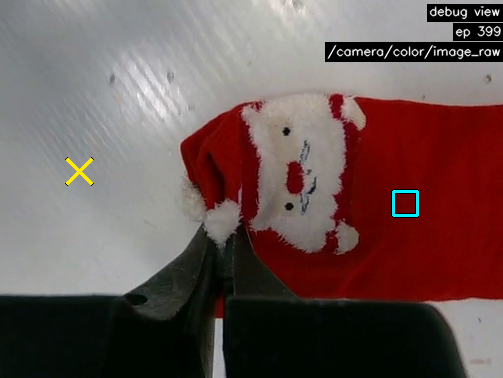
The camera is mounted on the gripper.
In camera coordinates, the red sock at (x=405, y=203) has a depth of 14.9 cm.
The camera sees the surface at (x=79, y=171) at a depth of 16.0 cm.
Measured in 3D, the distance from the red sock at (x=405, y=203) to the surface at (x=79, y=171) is 13.4 cm.
